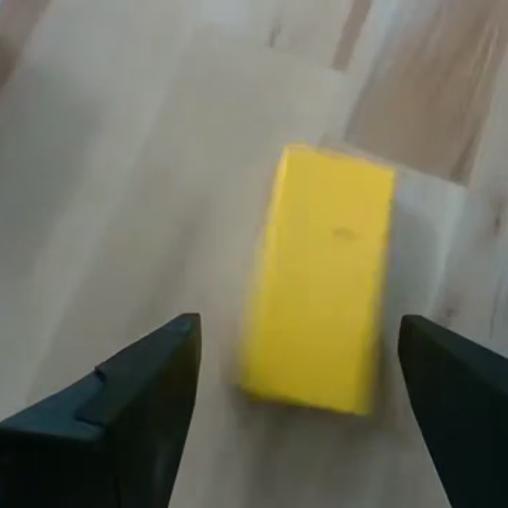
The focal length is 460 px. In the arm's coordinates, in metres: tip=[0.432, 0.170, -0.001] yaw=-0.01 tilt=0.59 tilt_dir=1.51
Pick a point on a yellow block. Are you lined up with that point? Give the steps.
Yellow block: pixel (312, 322)
Where the gripper would land: (309, 337)
Offset right in the image ≈ 0.000 m
Offset up in the image ≈ 0.003 m
Image right, in the arm's axes = (cos(yaw), sin(yaw)) = (cos(-0.01), sin(-0.01)) = (1.000, -0.010)
Image up, in the arm's axes = (-sin(yaw), cos(yaw)) = (0.010, 1.000)
Move = offset right · image right + offset up · image up = 0.000 · (1.000, -0.010) + 0.003 · (0.010, 1.000) = (0.000, 0.003) m
Goal = tip + move = (0.432, 0.170) + (0.000, 0.003) = (0.432, 0.173) m
Length of the move = √(0.000² + 0.003²) = 0.003 m
Lined up (within 0.02 m)? 0.003 < 0.02, so yes
